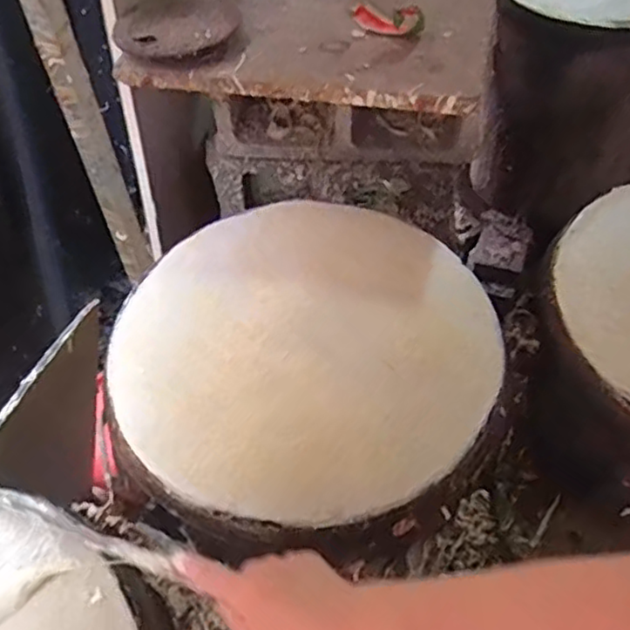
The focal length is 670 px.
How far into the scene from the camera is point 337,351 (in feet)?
2.064

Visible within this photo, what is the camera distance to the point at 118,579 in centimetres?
52.8

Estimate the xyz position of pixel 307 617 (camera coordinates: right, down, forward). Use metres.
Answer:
(-0.005, 0.197, 0.443)

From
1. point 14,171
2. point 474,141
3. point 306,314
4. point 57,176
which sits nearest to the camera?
point 306,314

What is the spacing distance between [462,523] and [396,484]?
1.744 feet

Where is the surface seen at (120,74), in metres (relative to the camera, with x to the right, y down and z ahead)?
(-0.230, -0.284, 0.773)

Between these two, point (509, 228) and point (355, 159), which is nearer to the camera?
point (355, 159)

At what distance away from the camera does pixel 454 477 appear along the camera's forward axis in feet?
1.892

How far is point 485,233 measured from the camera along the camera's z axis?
146.2 cm

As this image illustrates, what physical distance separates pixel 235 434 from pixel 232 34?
482 millimetres

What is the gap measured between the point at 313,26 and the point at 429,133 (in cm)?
24.0

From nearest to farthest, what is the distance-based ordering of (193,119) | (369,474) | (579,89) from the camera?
(369,474), (193,119), (579,89)

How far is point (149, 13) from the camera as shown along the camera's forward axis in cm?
81.5

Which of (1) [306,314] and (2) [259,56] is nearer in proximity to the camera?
(1) [306,314]

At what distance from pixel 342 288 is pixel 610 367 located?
259 millimetres

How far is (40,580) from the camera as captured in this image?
1.705 ft

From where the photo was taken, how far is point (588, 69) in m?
1.155

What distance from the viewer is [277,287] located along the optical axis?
0.684m

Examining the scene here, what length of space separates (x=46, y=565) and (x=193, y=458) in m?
0.138

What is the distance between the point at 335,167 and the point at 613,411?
539 millimetres

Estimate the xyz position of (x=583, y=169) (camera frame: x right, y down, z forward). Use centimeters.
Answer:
(53.5, -29.0, 132.7)

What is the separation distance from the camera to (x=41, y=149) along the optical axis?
1.470 m
